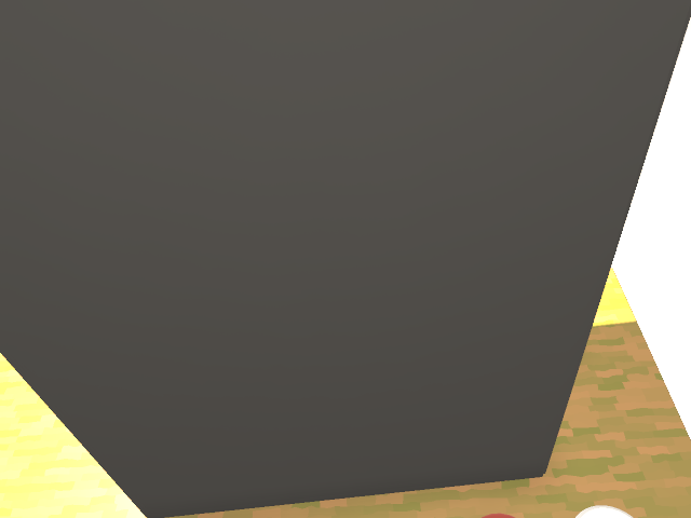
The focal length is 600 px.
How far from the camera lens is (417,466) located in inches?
26.53

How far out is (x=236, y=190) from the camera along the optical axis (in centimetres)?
37.7

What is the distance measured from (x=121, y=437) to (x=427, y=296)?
342mm

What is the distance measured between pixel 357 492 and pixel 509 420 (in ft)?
0.71

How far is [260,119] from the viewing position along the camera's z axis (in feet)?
1.12

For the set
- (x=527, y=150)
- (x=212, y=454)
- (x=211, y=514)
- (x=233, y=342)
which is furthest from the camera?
(x=211, y=514)

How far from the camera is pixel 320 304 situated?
46.2 centimetres

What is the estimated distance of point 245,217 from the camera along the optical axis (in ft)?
1.29

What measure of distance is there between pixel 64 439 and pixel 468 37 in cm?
76.8

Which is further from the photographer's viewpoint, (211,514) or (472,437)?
(211,514)

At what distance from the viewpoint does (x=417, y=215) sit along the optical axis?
15.82 inches

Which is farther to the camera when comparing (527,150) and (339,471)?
(339,471)

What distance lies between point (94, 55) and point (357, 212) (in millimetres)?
180

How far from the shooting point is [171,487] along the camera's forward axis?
670 millimetres

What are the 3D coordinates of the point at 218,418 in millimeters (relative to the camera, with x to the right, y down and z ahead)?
(-122, 153, 571)

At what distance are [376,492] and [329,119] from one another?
1.710ft

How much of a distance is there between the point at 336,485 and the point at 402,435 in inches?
5.11

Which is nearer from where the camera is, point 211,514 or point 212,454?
point 212,454

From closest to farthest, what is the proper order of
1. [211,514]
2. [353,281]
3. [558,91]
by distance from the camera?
[558,91]
[353,281]
[211,514]

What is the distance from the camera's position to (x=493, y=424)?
0.62 meters

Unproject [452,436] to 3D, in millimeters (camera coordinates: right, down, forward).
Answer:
(113, 188, 628)

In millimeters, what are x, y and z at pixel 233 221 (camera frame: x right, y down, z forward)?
(-74, -25, 395)

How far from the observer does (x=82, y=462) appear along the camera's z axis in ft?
2.59
